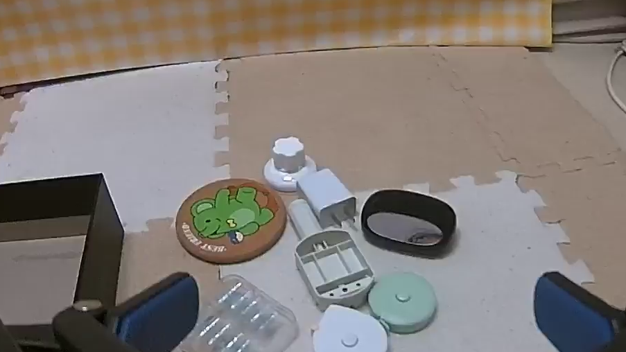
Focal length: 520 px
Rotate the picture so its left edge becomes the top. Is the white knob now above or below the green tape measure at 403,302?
above
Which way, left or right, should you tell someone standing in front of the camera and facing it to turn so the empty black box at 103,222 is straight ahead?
right
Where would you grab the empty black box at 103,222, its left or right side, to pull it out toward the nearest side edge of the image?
left
